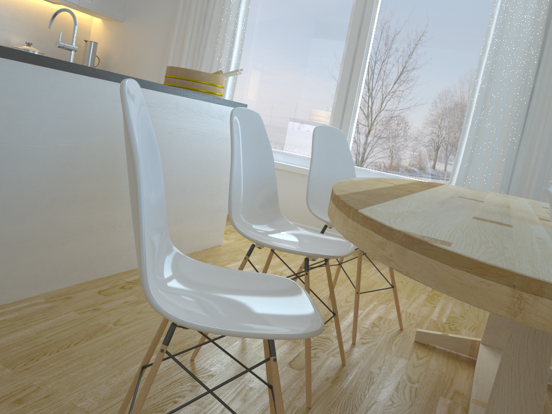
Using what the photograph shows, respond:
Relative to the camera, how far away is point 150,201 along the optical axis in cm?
126

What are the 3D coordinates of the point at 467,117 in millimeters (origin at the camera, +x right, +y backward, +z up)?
(1391, -3912, 655)

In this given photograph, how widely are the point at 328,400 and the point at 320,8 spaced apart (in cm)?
345

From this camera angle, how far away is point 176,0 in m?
4.83

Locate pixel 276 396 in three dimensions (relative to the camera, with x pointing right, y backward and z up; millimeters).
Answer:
(0, -1128, -384)

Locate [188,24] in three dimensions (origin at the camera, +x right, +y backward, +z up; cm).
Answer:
(-78, -471, 164)

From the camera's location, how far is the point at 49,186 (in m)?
2.12

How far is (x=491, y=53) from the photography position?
3782 millimetres

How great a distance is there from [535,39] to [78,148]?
10.2 ft

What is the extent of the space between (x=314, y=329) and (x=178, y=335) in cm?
113

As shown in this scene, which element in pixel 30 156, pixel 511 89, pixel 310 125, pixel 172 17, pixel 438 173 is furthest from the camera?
pixel 172 17

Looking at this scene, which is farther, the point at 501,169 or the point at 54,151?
the point at 501,169

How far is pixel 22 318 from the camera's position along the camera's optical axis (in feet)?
6.50

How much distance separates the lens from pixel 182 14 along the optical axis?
4.75 metres

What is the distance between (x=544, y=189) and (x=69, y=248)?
1829 mm

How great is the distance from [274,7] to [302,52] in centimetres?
49

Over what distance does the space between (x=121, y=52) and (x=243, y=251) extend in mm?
2694

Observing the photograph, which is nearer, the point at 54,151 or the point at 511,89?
the point at 54,151

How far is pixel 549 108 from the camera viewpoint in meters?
3.65

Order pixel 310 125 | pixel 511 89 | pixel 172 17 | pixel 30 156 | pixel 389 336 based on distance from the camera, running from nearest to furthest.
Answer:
pixel 30 156 → pixel 389 336 → pixel 511 89 → pixel 310 125 → pixel 172 17

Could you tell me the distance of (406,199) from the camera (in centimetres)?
149

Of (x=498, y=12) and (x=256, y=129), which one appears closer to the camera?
(x=256, y=129)

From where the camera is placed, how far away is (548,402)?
2175 mm
